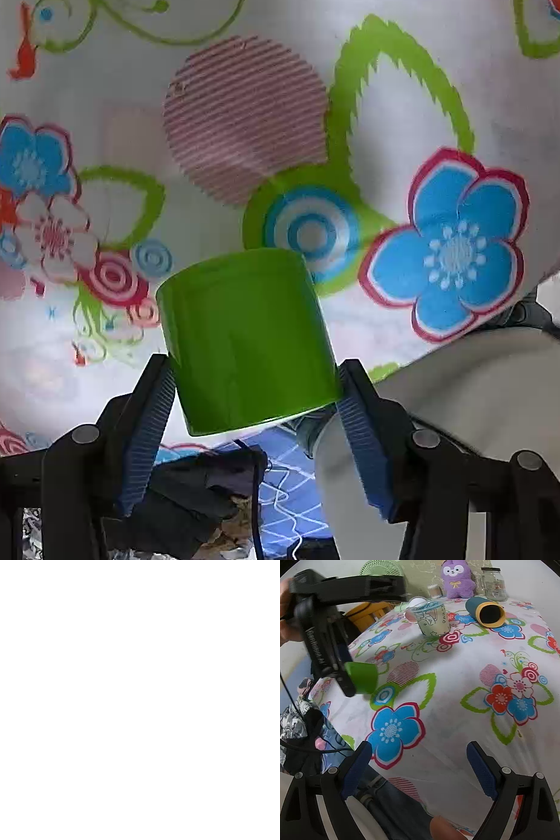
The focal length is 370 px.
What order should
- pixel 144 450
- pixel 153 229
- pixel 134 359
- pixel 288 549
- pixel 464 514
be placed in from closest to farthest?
pixel 464 514
pixel 144 450
pixel 153 229
pixel 134 359
pixel 288 549

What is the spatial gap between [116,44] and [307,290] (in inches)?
4.13

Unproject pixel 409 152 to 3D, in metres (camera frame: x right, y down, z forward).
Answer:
(0.049, -0.047, 0.128)

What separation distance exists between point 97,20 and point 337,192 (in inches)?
4.27

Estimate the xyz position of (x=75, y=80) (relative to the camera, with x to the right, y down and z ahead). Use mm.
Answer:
(-72, -71, 103)

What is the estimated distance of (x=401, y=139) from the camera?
0.125 m

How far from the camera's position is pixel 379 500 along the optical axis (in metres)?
0.072

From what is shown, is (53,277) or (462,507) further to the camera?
(53,277)

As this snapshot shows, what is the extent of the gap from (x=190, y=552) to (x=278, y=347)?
0.932 metres

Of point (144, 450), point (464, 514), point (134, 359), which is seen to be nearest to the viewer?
point (464, 514)

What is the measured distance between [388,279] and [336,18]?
0.351ft

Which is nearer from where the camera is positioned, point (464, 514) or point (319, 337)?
point (464, 514)

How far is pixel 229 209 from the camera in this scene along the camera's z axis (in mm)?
136

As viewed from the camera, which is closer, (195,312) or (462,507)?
(462,507)

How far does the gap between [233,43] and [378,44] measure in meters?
0.049

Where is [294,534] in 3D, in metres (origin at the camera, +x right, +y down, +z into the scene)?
(0.067, 0.860, 1.045)

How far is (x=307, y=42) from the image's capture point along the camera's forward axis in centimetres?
10.5

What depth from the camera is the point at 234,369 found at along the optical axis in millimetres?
94

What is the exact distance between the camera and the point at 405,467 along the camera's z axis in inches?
2.85

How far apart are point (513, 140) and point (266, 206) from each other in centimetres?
10.8

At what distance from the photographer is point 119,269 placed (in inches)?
5.77

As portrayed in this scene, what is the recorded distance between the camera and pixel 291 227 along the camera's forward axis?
142 mm

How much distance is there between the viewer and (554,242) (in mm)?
153
